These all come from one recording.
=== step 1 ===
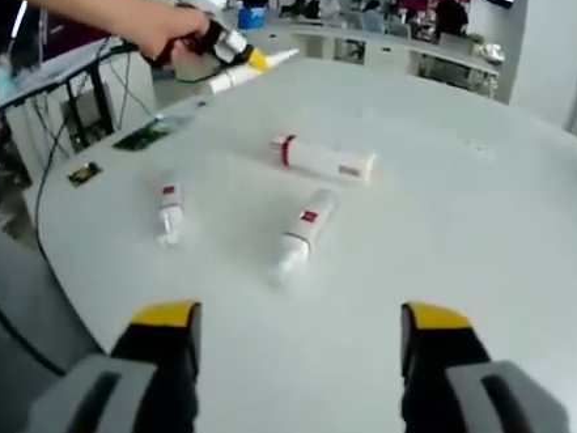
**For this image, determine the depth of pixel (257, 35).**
2435 mm

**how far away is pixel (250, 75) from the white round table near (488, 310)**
442 mm

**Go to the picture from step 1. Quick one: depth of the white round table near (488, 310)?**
205 mm

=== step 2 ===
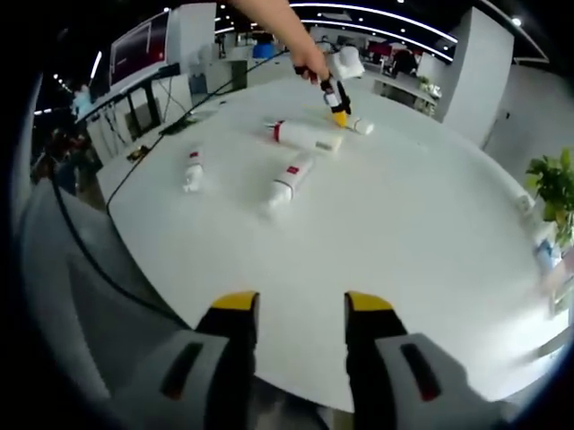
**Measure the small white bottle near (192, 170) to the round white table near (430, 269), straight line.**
359 mm

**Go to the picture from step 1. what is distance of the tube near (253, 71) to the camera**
380 mm

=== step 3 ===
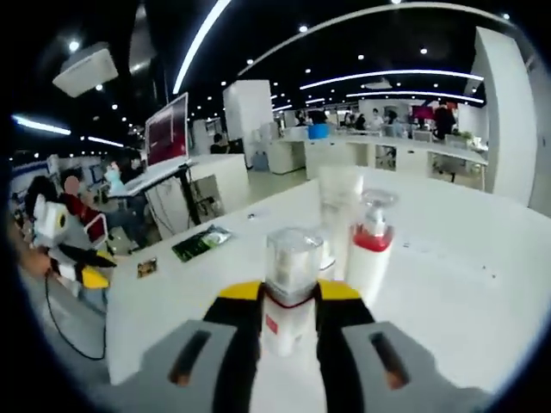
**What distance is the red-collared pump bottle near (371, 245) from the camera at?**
157 mm

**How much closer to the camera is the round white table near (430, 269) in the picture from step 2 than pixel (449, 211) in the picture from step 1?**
121 mm

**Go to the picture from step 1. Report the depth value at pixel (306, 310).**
226 mm

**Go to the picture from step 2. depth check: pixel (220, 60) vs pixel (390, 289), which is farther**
pixel (220, 60)

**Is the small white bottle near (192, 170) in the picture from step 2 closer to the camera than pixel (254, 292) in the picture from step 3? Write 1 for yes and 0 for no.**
0

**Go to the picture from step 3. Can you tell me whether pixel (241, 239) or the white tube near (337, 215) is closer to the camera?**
the white tube near (337, 215)

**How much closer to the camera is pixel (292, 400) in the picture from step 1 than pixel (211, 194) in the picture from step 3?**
1986 mm

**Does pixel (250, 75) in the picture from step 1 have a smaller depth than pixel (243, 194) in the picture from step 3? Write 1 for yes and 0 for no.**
1

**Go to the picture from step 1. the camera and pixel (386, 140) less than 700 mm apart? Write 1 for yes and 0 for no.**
1

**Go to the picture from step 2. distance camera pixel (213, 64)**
2531 mm

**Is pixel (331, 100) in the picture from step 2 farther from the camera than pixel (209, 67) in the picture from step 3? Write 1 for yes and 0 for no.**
0

